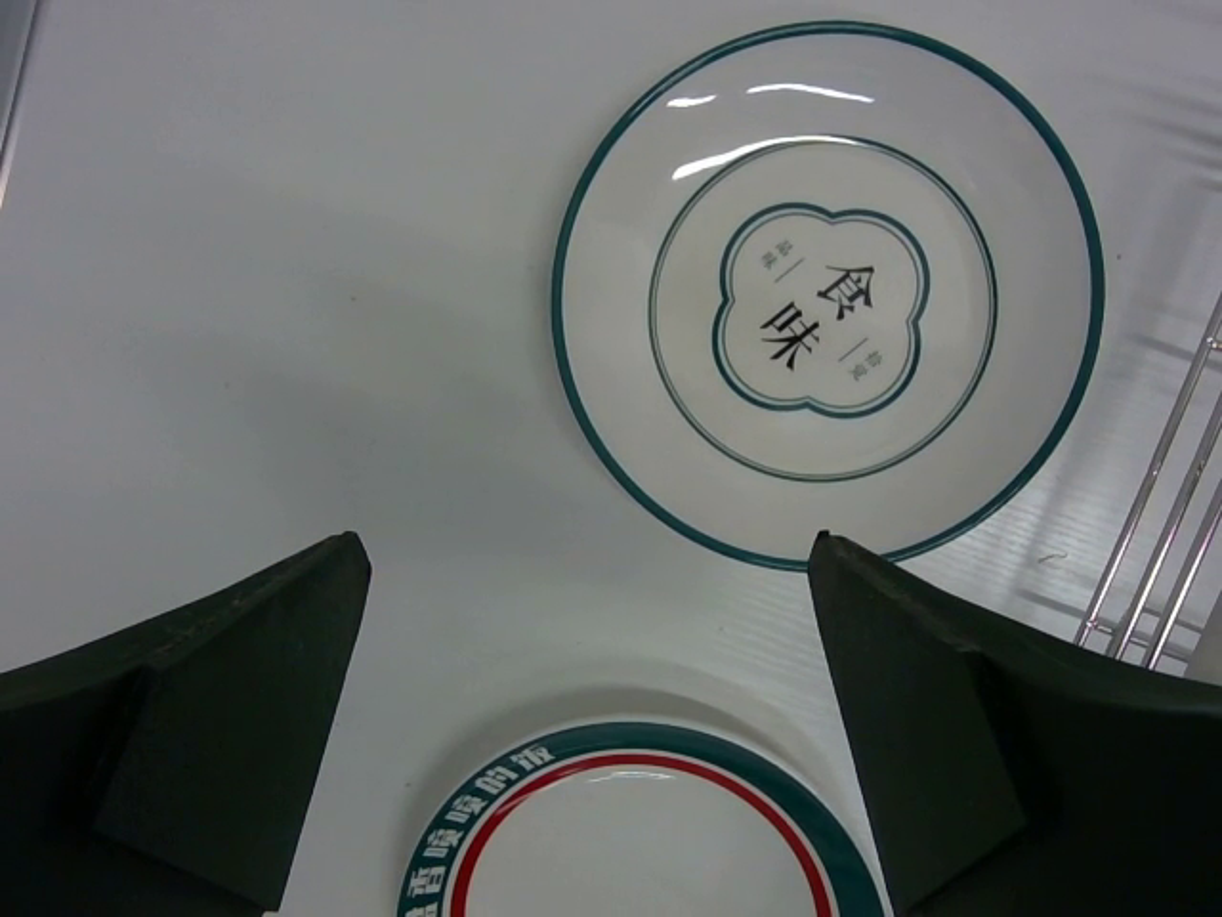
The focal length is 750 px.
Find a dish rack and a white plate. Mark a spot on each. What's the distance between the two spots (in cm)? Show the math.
Dish rack: pixel (1121, 635), depth ≈ 29.2 cm
White plate: pixel (829, 276), depth ≈ 28.9 cm
Difference in the image plane ≈ 18.2 cm
Depth difference = 29.2 - 28.9 = 0.3 cm
Distance = √(difference in the image plane² + depth difference²) = √(18.2² + 0.3²) = 18.2 cm
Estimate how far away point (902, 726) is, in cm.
10.5
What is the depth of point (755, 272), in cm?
29.1
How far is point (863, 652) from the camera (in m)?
0.121
